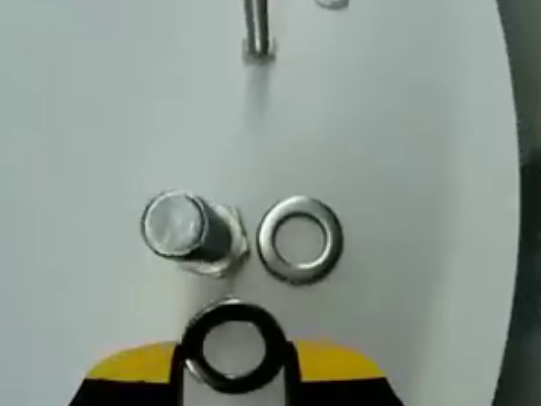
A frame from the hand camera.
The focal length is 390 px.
Is the washer seen at (298, 207) more than 1.7 centimetres wide, edge to edge?
A) Yes
B) No
Answer:
A) Yes
